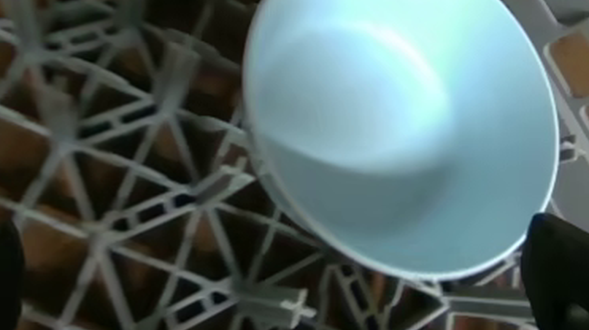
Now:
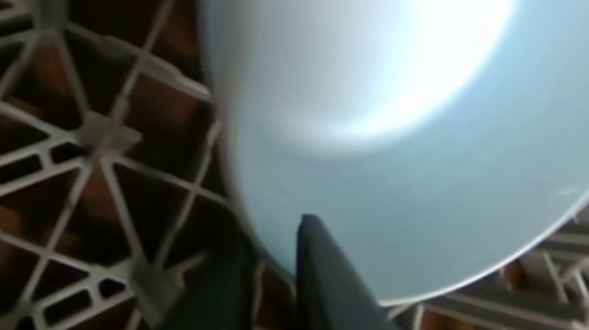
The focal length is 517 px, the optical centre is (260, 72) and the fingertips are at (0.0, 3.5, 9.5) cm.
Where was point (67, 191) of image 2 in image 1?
[183, 229]
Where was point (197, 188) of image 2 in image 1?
[275, 222]
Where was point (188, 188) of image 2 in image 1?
[268, 223]
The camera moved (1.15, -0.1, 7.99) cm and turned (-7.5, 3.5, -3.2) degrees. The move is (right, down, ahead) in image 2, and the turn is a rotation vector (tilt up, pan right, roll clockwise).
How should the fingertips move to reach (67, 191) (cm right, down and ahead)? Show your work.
Match in image 1: (183, 229)
Lens distortion: small
With the camera's turn undone = (183, 229) rotated by (7.5, -3.5, 3.2) degrees = (146, 154)
Shift in x = 146 − 67 = 79 px
Pixels from centre = 146 − 260 = -114 px
Depth = (focal length × move right − pixels from centre × move ahead) / shift = (517 × 1.15 − (-114) × 7.99) / 79 = (594.55 − (-910.86)) / 79 = 1505.41 / 79 = 19.1 cm
Right of the camera = (x − centre x) × depth / focal length = (67 − 260) × 19.1 / 517 = -7.1 cm
Down from the camera = (y − centre y) × depth / focal length = (191 − 72) × 19.1 / 517 = 4.4 cm
From the fingertips = (right, down, depth) − fingertips = (-7.1, 4.4, 19.1) − (0.0, 3.5, 9.5) = (-7.1, 0.9, 9.6) cm
Between the fingers? no
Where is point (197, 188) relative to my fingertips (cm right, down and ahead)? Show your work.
Match in image 1: (275, 222)
Lens distortion: small
With the camera's turn undone = (275, 222) rotated by (7.5, -3.5, 3.2) degrees = (237, 151)
Shift in x = 237 − 197 = 40 px
Pixels from centre = 237 − 260 = -23 px
Depth = (focal length × move right − pixels from centre × move ahead) / shift = (517 × 1.15 − (-23) × 7.99) / 40 = (594.55 − (-183.77)) / 40 = 778.32 / 40 = 19.5 cm
Right of the camera = (x − centre x) × depth / focal length = (197 − 260) × 19.5 / 517 = -2.4 cm
Down from the camera = (y − centre y) × depth / focal length = (188 − 72) × 19.5 / 517 = 4.4 cm
From the fingertips = (right, down, depth) − fingertips = (-2.4, 4.4, 19.5) − (0.0, 3.5, 9.5) = (-2.4, 0.9, 10.0) cm
Between the fingers? no
